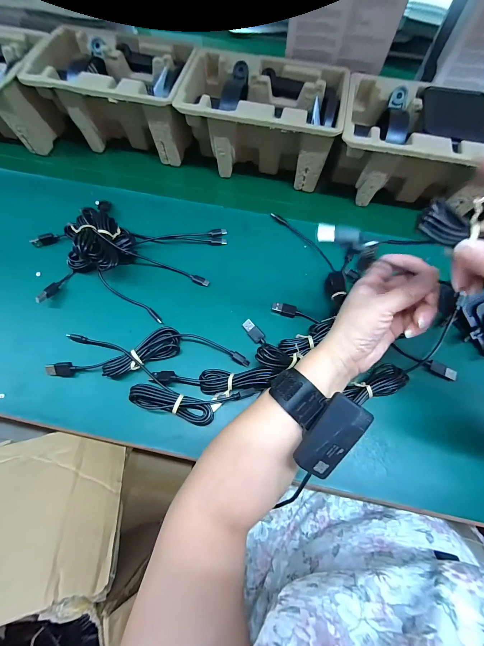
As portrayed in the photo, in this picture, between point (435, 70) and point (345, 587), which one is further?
point (435, 70)

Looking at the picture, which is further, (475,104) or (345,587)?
(475,104)

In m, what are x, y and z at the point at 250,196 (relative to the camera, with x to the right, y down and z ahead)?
(0.014, -0.217, 0.482)

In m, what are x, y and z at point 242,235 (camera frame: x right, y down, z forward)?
(0.001, -0.128, 0.410)

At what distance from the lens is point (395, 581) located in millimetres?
211

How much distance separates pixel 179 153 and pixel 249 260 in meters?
0.226

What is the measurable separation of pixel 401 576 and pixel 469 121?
512 millimetres

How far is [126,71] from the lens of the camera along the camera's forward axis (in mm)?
436

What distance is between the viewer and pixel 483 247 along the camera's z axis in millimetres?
182

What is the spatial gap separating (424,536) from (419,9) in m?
0.861

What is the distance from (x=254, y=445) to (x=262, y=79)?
0.481 m

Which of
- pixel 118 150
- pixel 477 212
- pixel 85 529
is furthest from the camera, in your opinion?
pixel 118 150

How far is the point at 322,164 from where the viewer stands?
15.97 inches

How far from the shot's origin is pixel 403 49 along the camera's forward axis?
0.575 meters

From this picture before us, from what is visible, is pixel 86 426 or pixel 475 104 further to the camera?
pixel 475 104

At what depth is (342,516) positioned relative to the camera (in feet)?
1.176

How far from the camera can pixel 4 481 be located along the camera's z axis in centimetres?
33.0

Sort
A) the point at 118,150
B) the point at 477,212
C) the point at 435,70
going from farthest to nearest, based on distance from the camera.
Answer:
1. the point at 118,150
2. the point at 435,70
3. the point at 477,212

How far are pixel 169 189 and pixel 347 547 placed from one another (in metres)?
0.561

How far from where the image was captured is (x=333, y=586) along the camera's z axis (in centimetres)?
20.5

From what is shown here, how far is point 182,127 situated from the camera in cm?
42.6

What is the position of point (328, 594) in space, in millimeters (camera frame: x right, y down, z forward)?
(60, 189, 195)

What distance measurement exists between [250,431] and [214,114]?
0.393 meters
